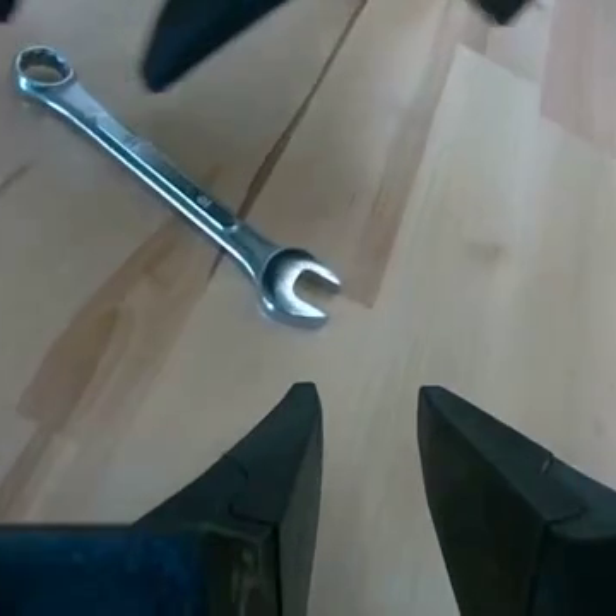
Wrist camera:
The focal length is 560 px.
How far must I push the gripper forward so the fingertips line up with the slim silver wrench at pixel (171, 177)?
Answer: Something like 6.0 centimeters.
What move in the plane at right angles to the fingers makes the tool tip face the slim silver wrench at pixel (171, 177) head-on?
Answer: I'd say 5.2 centimeters left and 3.8 centimeters up.
